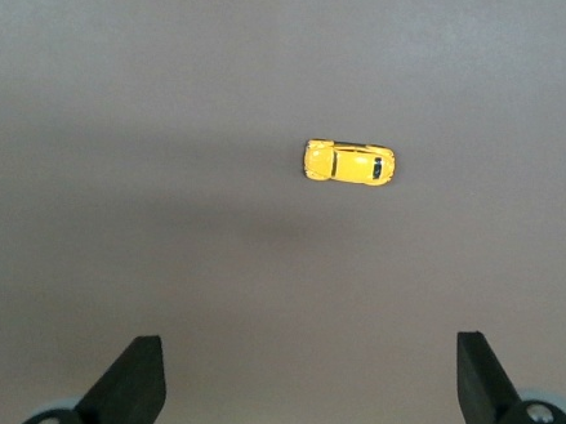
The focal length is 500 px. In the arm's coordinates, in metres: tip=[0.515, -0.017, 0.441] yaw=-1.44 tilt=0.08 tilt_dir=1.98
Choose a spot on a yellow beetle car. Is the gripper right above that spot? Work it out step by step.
Yellow beetle car: pixel (369, 164)
Spot straight below the gripper: (358, 162)
Gap right in the image ≈ 0.013 m
Gap up in the image ≈ -0.002 m
Image right, in the arm's axes = (cos(yaw), sin(yaw)) = (cos(-1.44), sin(-1.44)) = (0.130, -0.991)
Image up, in the arm's axes = (-sin(yaw), cos(yaw)) = (0.991, 0.130)
Move = gap right × image right + gap up × image up = 0.013 × (0.130, -0.991) + (-0.002) × (0.991, 0.130) = (0.000, -0.013) m
New position = tip + move = (0.515, -0.017) + (0.000, -0.013) = (0.515, -0.030) m
Length of the move = √(0.000² + (-0.013)²) = 0.013 m
Lined up (within 0.02 m)? 0.013 < 0.02, so yes
